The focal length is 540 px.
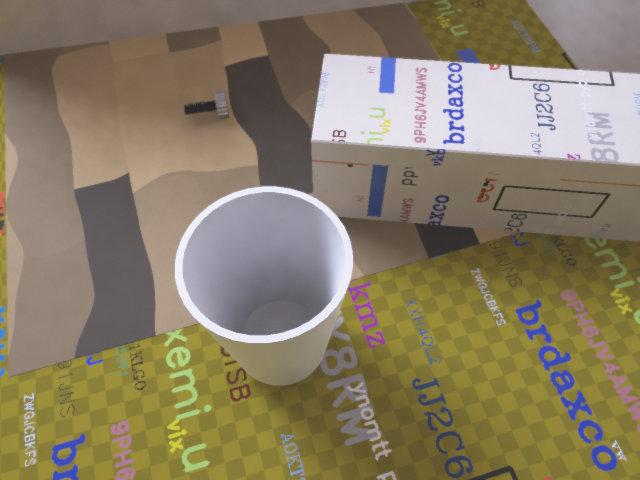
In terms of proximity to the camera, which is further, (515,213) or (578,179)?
(515,213)

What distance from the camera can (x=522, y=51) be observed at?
0.417m

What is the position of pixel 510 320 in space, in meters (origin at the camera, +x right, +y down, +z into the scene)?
(0.107, 0.045, 0.305)

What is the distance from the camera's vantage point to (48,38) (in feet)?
1.367

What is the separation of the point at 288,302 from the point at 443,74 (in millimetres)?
155

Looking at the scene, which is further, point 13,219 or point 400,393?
point 13,219

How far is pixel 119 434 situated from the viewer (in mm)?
276

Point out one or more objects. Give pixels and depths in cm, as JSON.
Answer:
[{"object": "cup", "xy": [266, 279], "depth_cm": 28.9}]

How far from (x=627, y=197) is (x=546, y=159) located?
58mm

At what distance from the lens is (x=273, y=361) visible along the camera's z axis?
0.231 meters

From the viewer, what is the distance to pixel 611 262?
1.060 ft

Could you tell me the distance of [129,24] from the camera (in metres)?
0.419

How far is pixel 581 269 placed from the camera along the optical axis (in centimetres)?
32.1

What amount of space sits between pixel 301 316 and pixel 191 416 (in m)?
0.077

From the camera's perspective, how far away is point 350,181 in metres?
0.308

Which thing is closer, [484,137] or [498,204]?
[484,137]

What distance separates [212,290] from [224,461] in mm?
87

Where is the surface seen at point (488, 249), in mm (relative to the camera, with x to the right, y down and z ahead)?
(102, 6, 329)
